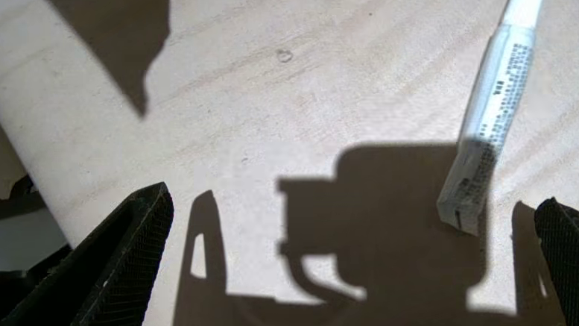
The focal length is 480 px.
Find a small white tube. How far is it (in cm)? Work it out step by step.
Position in the image: (503, 72)
Edges: (469, 100), (513, 114)
Size in pixels = sqrt((513 - 469)^2 + (114 - 100)^2) = 46 px
Actual size: about 1.3 cm
Depth = focal length * actual size / size in pixels = 480 * 1.3 / 46 = 13.6 cm
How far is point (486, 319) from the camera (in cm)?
15.0
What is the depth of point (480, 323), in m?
0.15
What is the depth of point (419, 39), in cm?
15.1
